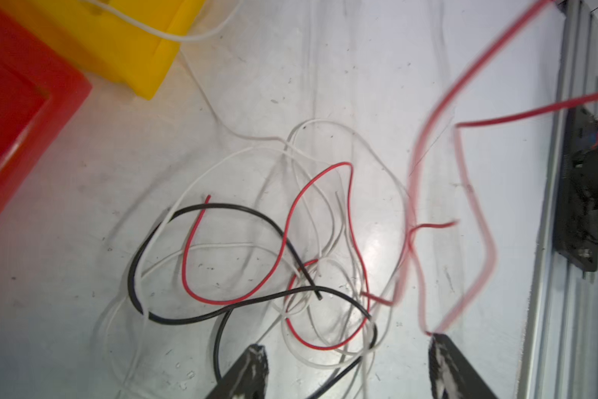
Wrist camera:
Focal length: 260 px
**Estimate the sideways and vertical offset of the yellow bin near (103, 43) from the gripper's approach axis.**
8.5 cm to the left; 9.6 cm up

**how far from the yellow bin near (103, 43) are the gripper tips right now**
Approximately 13.7 cm

